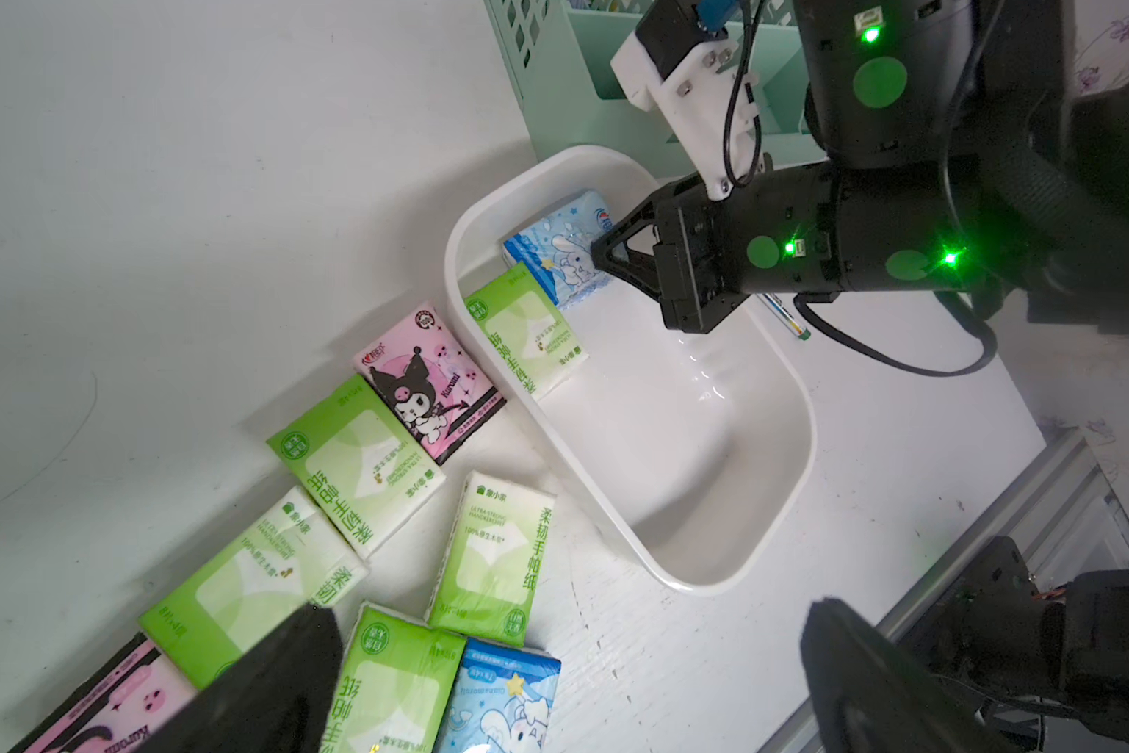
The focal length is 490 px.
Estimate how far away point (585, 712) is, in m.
0.285
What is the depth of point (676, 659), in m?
0.314
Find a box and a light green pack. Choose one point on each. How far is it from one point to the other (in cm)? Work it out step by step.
Box: at (482, 600), depth ≈ 25.3 cm
Light green pack: at (370, 474), depth ≈ 25.1 cm
Gap in the image plane ≈ 8.3 cm
Depth gap = 25.3 − 25.1 = 0.2 cm
Total distance = √(gap in the image plane² + depth gap²) = √(8.3² + 0.2²) = 8.3 cm
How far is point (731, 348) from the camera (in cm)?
35.9
